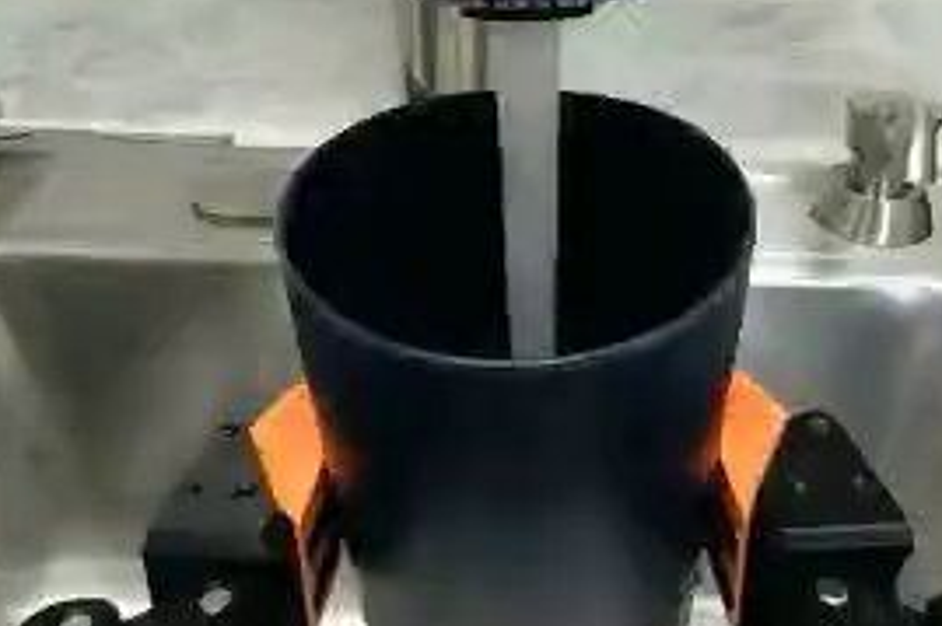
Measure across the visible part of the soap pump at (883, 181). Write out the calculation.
True size: about 6.6 cm
Edge pixels: (864, 243), (910, 96)
Size in pixels = sqrt((910 - 864)^2 + (243 - 96)^2) = 154 px
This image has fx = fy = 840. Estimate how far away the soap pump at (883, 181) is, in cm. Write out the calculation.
Distance = focal length * true size / size in pixels = 840 * 6.6 / 154 = 36.0 cm
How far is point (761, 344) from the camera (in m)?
0.365
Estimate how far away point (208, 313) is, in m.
0.384
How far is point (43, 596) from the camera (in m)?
0.426
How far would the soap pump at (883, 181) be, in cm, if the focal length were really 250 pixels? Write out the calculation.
Distance = focal length * true size / size in pixels = 250 * 6.6 / 154 = 10.7 cm
